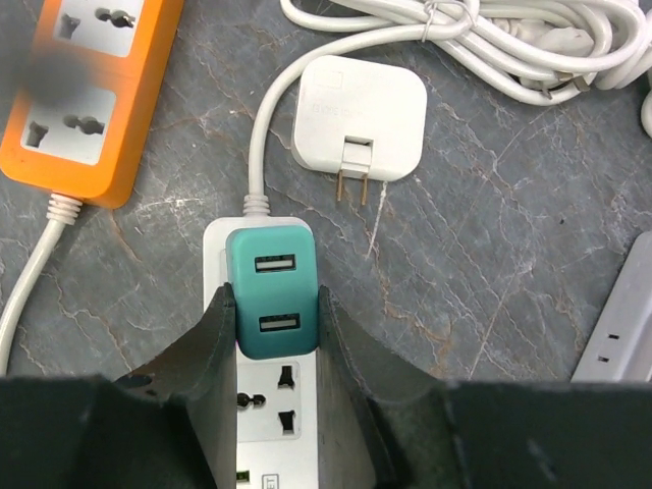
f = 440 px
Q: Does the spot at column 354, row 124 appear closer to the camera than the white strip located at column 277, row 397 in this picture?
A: Nope
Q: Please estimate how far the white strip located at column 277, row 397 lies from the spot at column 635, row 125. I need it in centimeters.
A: Roughly 25.0 cm
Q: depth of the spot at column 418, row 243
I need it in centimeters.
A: Roughly 23.7 cm
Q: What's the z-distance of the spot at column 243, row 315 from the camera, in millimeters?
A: Roughly 128 mm
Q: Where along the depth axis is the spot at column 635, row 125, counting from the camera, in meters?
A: Roughly 0.266 m
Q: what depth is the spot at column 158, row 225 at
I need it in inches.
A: Roughly 8.4 in
